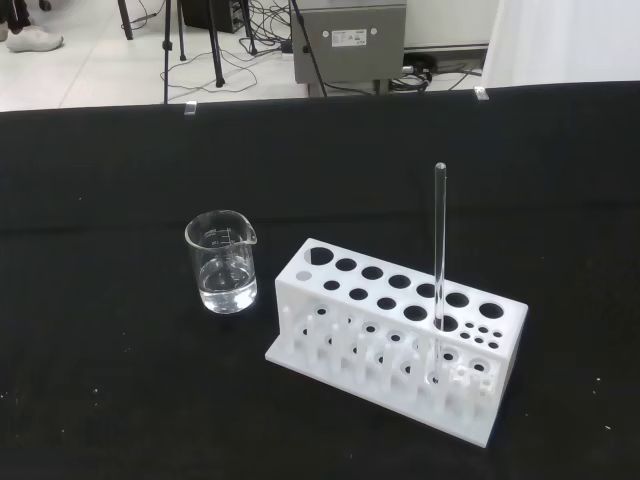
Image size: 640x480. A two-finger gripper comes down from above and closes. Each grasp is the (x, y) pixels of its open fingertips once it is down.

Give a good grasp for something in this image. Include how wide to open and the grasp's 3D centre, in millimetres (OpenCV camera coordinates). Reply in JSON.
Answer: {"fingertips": [[419, 191], [459, 194]], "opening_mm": 31, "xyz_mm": [91, -38, 476]}

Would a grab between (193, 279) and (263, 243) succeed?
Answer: Yes

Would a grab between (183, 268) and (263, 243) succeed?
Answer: Yes

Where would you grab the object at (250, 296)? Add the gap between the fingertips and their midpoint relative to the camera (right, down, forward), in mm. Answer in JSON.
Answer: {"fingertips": [[179, 255], [263, 241]], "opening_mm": 90, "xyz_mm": [-108, 8, 657]}

